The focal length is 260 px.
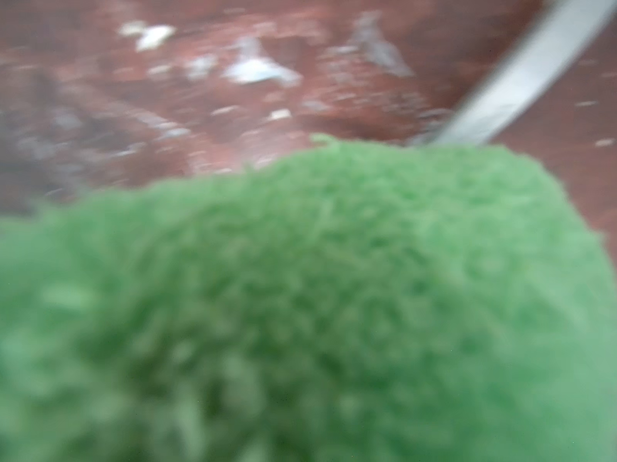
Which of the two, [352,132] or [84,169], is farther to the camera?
[84,169]

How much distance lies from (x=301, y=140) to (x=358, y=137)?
0.024m

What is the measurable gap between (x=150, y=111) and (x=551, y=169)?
16.7 cm

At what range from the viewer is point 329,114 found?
103 millimetres

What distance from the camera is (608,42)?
0.257 feet

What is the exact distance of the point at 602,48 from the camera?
7.9 cm

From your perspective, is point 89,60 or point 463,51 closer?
point 463,51

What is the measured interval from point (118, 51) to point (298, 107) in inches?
2.82

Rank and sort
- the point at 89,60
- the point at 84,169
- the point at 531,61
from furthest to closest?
the point at 84,169 > the point at 89,60 > the point at 531,61

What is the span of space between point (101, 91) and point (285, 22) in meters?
0.082

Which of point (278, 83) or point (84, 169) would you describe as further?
point (84, 169)

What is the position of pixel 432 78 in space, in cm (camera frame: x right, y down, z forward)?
(4.5, -5.1, 9.1)

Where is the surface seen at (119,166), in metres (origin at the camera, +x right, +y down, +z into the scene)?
(-0.090, -0.029, 0.129)

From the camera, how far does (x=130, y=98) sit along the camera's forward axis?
0.111 metres

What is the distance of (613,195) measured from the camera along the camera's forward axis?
10.1cm

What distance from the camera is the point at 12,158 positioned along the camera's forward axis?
0.135m

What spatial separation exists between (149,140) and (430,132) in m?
0.121

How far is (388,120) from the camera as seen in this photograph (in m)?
0.100

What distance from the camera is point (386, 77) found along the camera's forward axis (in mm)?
93

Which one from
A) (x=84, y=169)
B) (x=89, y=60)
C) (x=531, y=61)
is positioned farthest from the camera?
(x=84, y=169)

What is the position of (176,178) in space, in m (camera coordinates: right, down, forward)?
(-0.062, -0.023, 0.126)

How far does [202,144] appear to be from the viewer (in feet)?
0.383

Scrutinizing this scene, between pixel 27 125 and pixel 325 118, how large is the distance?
13.7 cm
